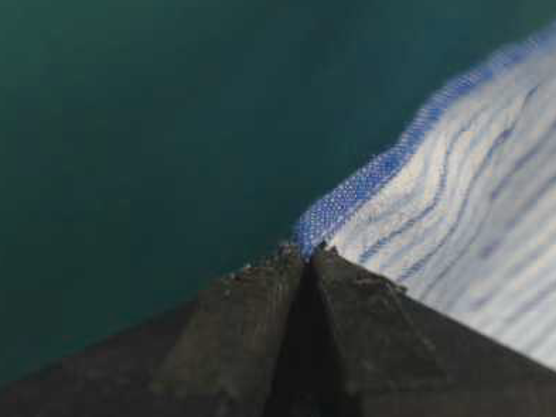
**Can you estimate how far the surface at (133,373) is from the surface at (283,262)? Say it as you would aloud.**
fifty-eight millimetres

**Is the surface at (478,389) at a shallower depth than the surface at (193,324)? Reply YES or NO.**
YES

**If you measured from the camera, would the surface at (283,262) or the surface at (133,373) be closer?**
the surface at (133,373)

